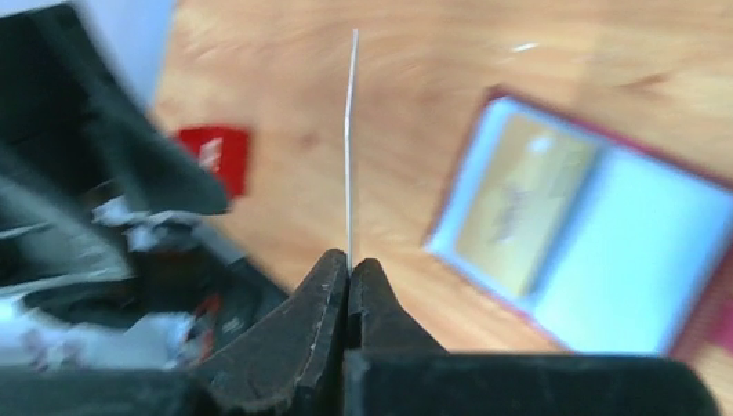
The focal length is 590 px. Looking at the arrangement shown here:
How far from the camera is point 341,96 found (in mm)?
442

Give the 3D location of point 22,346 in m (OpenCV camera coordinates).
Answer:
(-0.279, 0.112, 0.484)

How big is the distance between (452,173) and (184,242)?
321 millimetres

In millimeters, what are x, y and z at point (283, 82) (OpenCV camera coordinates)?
(-70, -107, 504)

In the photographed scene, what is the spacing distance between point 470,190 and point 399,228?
0.226 feet

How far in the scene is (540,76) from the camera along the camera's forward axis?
31.3 centimetres

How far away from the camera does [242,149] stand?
0.53 metres

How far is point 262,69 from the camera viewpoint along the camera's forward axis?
53.3 centimetres

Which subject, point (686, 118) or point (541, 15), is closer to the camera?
point (686, 118)

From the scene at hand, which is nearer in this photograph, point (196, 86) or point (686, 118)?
point (686, 118)

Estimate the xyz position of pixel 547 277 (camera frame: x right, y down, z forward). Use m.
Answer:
(0.088, 0.034, 0.288)

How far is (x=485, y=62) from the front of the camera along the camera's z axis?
34.2cm

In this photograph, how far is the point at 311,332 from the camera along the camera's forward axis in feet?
0.30

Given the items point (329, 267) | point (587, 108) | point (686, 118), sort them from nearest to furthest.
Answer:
point (329, 267)
point (686, 118)
point (587, 108)

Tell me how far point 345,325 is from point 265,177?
427mm

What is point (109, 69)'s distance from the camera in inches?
10.47

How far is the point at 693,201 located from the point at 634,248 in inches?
1.23

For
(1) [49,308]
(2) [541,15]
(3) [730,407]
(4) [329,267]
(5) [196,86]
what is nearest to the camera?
(4) [329,267]

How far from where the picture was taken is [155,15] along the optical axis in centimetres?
74.6

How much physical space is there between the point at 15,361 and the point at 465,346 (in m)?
0.37

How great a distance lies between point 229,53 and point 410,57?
26.1cm

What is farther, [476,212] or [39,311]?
[39,311]

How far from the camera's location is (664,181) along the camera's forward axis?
0.25 meters
